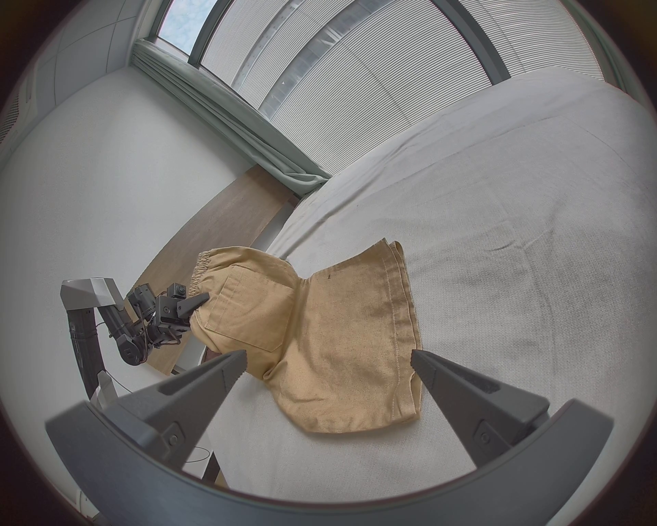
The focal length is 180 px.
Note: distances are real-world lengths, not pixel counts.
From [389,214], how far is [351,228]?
0.111 meters

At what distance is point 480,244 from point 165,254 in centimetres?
119.3

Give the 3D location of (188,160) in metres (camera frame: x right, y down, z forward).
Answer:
(-0.976, -0.715, 0.929)

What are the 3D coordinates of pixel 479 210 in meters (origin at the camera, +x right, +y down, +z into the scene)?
(0.209, -0.072, 0.193)

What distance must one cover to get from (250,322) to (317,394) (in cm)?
14.9

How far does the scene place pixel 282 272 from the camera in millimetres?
344

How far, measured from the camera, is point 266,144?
107.3 cm

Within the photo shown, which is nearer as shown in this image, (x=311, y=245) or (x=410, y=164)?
(x=410, y=164)

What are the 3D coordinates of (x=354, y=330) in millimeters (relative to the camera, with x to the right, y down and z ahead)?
(37, 94, 236)

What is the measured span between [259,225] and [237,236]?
0.589 ft

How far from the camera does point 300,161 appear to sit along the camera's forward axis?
1.151 meters

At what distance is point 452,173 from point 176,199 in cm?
132.7

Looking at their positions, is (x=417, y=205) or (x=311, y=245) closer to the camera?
(x=417, y=205)

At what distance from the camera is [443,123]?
47.8 centimetres

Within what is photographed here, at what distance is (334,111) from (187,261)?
1233 millimetres

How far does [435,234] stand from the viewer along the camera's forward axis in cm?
23.3

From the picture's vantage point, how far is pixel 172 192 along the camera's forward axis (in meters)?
0.835

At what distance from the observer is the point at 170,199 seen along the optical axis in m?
0.821

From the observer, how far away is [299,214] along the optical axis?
1076mm

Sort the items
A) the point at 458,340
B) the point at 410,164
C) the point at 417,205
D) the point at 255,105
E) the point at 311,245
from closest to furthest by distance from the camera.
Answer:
the point at 458,340 < the point at 417,205 < the point at 410,164 < the point at 311,245 < the point at 255,105

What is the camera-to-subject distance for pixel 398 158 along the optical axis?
0.539 m

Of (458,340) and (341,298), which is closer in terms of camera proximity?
(458,340)

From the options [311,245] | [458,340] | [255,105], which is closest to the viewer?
[458,340]
